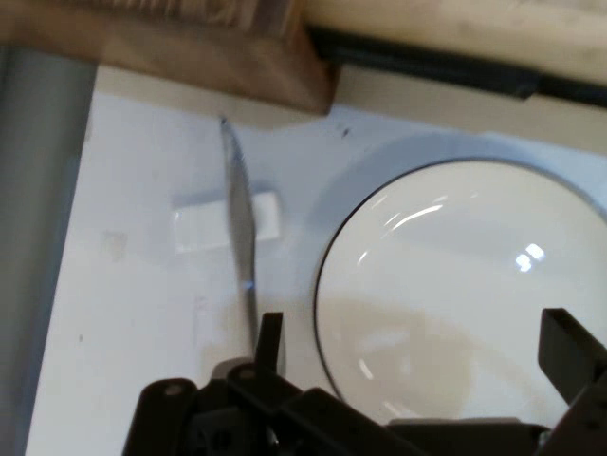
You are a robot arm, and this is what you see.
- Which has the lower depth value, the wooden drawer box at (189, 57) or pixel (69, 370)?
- The wooden drawer box at (189, 57)
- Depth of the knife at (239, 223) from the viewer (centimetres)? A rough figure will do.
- Approx. 38 centimetres
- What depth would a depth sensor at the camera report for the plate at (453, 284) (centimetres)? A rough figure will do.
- Approx. 36 centimetres
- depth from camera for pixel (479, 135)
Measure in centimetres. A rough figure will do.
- Approx. 37 centimetres
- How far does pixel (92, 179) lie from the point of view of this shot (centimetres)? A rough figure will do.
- Approx. 41 centimetres
